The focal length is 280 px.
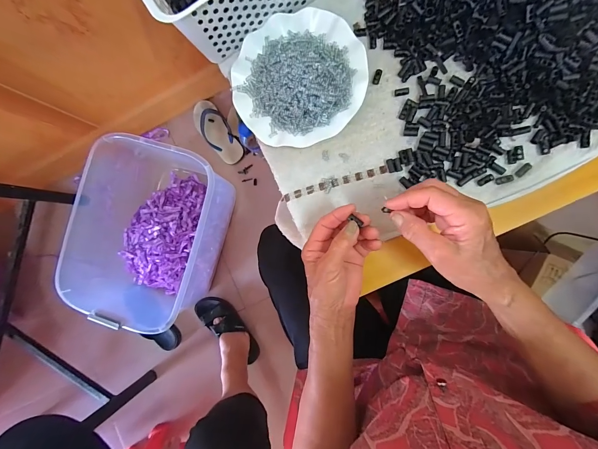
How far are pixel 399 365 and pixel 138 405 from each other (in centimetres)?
104.9

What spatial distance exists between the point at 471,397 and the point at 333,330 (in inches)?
5.99

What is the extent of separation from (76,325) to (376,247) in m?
1.211

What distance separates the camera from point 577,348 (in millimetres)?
270

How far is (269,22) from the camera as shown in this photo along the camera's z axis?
0.400 m

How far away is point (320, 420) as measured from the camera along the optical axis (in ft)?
1.142

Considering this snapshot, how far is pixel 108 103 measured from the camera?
30.93 inches

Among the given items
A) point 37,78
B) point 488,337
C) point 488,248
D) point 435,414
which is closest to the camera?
point 488,248

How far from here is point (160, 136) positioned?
962 millimetres

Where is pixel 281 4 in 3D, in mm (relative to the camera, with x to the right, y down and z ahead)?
(-23, -295, 380)

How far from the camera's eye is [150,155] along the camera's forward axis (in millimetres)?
971

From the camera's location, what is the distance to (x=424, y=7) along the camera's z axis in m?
0.351

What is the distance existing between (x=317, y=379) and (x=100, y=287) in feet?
3.224

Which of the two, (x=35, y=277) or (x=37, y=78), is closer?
(x=37, y=78)

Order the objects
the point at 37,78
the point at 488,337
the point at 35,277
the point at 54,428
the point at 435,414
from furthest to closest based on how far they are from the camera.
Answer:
the point at 35,277 → the point at 37,78 → the point at 54,428 → the point at 488,337 → the point at 435,414

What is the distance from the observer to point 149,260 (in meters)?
0.881

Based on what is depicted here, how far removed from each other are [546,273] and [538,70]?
457 mm

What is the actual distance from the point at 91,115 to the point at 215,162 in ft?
1.172

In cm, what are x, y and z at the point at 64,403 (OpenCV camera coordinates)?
(-87.0, 66.3, 104.9)

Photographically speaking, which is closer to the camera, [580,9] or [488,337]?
[580,9]

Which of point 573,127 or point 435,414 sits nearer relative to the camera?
point 435,414

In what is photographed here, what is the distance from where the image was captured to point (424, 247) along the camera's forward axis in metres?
0.279

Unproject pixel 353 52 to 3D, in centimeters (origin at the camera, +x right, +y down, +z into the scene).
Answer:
(7.3, -23.1, 38.0)
